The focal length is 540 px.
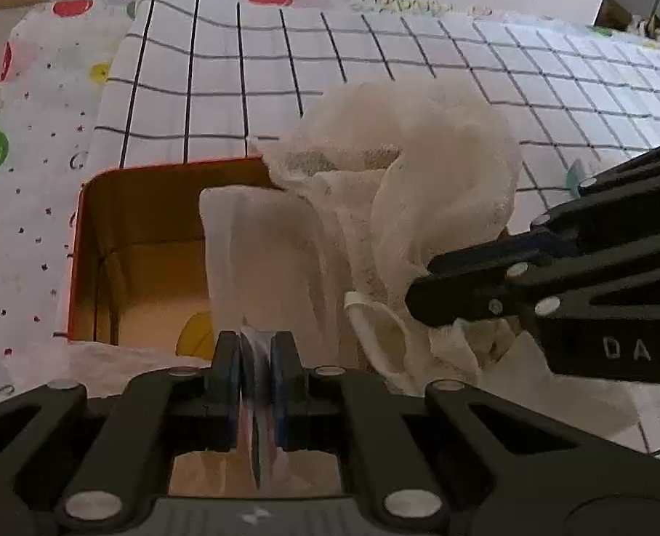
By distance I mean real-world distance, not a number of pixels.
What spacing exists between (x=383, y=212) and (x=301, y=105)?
19.7 centimetres

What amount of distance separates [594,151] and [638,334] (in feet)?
1.100

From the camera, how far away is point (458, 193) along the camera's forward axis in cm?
19.6

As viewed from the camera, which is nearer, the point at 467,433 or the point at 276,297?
the point at 467,433

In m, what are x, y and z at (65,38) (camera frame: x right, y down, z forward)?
(-0.212, -0.185, 0.375)

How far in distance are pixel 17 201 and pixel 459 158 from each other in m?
0.245

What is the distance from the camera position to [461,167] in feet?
0.647

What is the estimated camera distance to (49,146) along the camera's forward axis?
0.310 metres

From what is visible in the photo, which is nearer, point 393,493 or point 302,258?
point 393,493

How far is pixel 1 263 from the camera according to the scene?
25.2 cm

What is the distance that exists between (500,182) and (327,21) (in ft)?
1.032

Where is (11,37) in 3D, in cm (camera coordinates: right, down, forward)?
(-25.0, -18.1, 34.9)

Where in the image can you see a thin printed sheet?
(259, 430)

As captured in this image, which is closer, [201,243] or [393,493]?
[393,493]

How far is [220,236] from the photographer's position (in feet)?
0.613

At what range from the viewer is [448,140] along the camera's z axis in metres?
0.197

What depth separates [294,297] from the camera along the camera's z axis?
0.198 meters

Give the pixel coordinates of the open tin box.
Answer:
(92, 240)

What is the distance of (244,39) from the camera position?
405 millimetres
